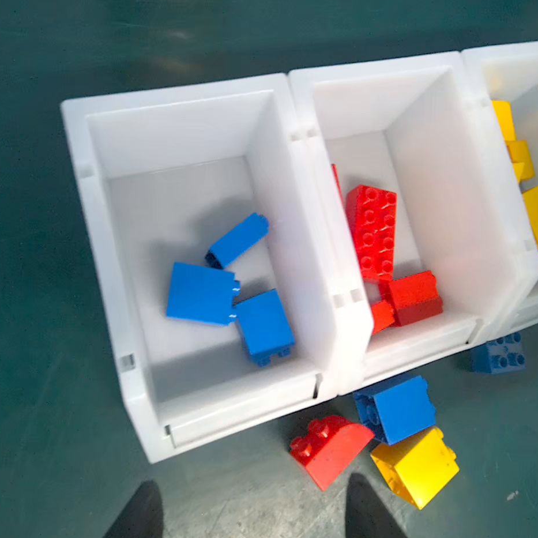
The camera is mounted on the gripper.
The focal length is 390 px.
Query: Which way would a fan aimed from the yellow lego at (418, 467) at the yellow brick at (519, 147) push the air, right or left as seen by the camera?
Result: right
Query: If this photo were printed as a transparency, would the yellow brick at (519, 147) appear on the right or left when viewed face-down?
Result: left
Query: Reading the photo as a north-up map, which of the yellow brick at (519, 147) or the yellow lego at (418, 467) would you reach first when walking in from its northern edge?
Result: the yellow brick
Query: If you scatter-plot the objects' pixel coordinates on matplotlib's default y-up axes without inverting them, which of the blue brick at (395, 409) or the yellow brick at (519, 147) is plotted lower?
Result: the yellow brick
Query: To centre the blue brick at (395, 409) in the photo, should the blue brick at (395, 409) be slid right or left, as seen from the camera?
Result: left
